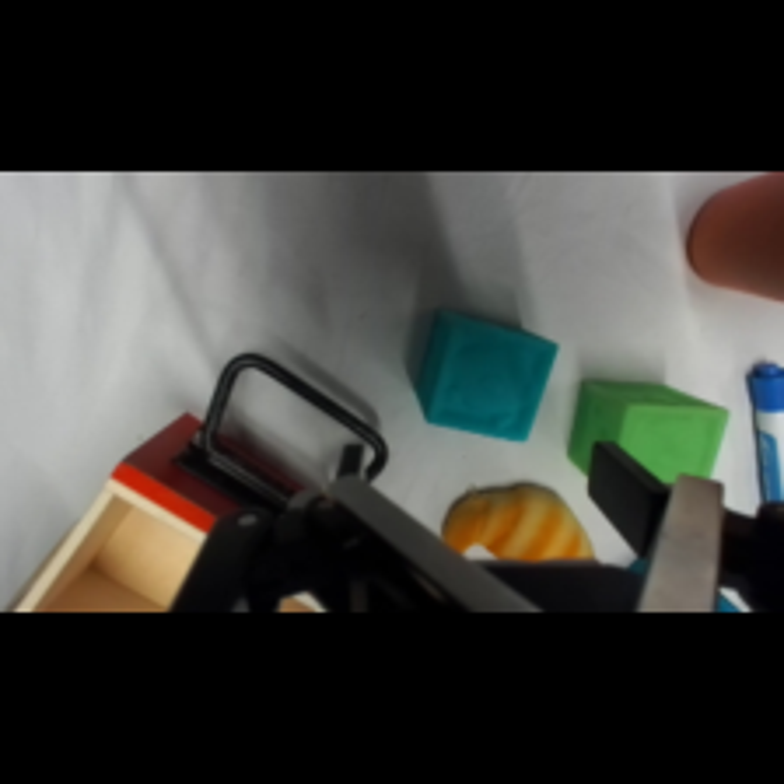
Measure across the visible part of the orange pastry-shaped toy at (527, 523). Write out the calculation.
True size ≈ 8.9 cm
Edges: (442, 523), (579, 523)
Apparent size = 579 − 442 = 137 px
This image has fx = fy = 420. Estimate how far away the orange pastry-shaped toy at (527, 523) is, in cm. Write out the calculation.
Distance from the camera = focal length × true size / apparent size = 420 × 8.9 / 137 = 27.3 cm
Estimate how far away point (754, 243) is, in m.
0.206
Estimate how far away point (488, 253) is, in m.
0.250
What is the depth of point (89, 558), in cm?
25.1
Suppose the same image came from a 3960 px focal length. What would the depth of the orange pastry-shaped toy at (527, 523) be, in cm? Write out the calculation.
Distance from the camera = focal length × true size / apparent size = 3960 × 8.9 / 137 = 257.3 cm
